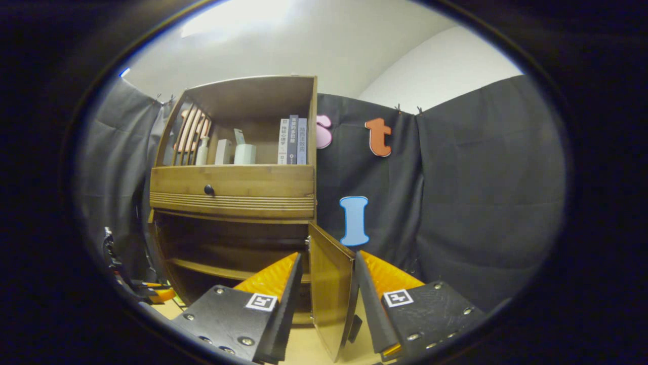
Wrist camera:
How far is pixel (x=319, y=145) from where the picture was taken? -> 87.2 centimeters.
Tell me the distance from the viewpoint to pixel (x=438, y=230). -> 69.7 centimeters.
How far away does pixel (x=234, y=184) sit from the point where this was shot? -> 36.8 centimeters.
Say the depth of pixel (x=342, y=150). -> 88.8 centimeters.
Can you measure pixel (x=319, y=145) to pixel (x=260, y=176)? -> 55.3 centimeters.
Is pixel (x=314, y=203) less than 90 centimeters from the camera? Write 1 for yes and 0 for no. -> 1
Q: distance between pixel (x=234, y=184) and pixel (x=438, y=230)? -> 94.6 centimeters.
